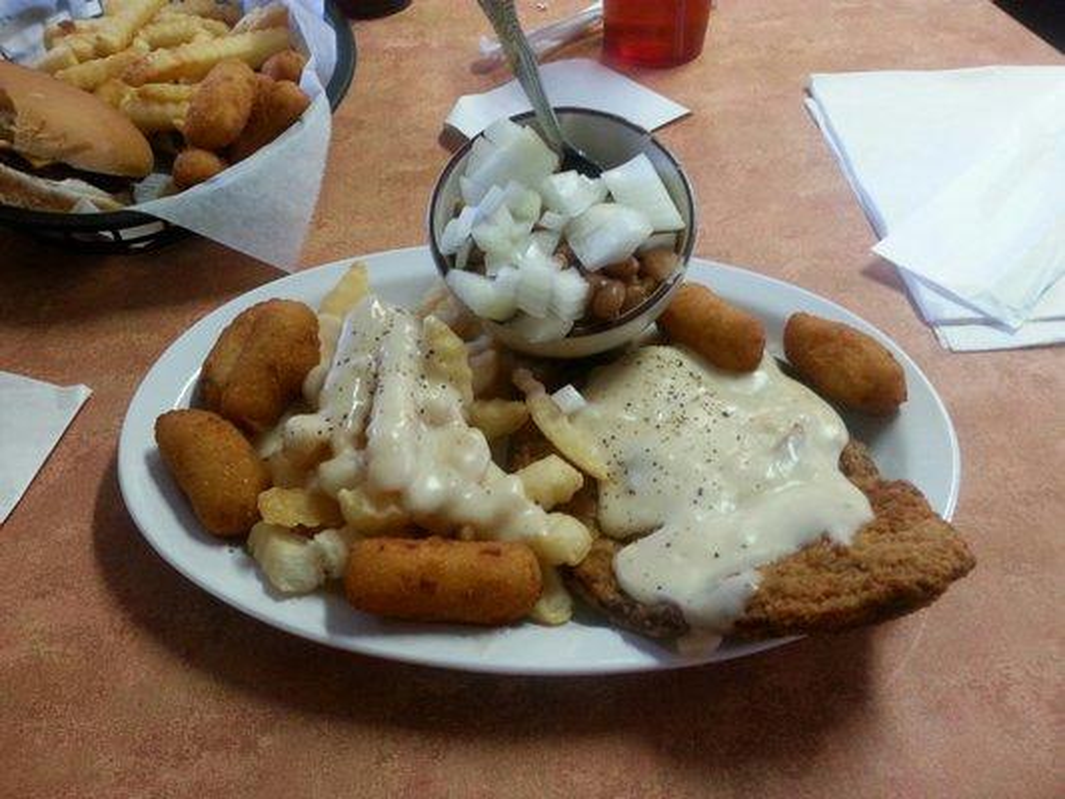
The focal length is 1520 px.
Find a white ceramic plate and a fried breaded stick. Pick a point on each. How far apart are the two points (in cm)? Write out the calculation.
White ceramic plate: at (448, 644), depth ≈ 52.2 cm
Fried breaded stick: at (444, 580), depth ≈ 51.9 cm
Gap in the image plane ≈ 2.2 cm
Depth gap = 52.2 − 51.9 = 0.3 cm
Total distance = √(gap in the image plane² + depth gap²) = √(2.2² + 0.3²) = 2.2 cm
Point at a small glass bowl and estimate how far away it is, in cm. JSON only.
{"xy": [606, 154], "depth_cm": 62.9}
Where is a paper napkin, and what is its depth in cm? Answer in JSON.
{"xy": [570, 92], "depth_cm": 81.5}
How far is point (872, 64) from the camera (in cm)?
83.0
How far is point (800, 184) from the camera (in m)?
0.750
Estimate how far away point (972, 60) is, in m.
0.830
